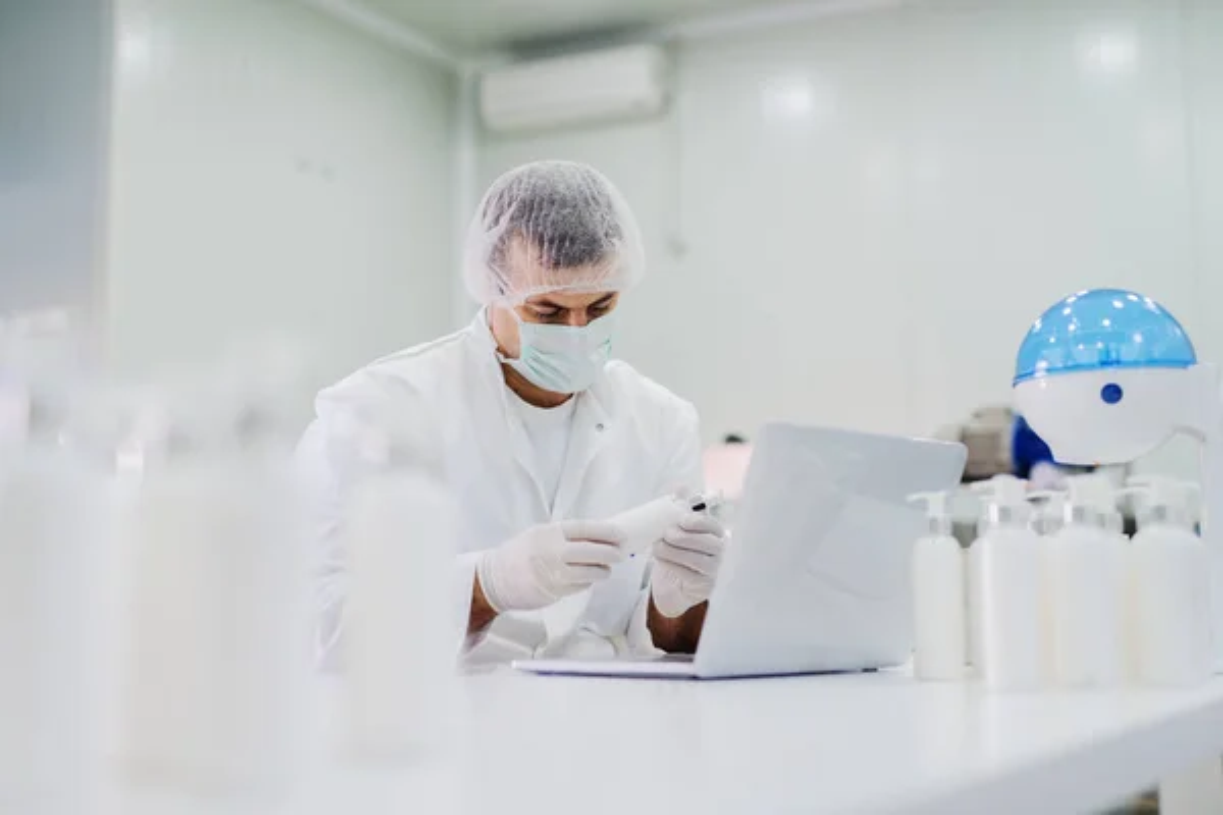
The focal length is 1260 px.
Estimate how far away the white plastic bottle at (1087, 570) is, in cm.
106.1
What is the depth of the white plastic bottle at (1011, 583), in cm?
105.3
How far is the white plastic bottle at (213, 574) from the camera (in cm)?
50.6
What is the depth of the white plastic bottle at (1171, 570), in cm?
108.2
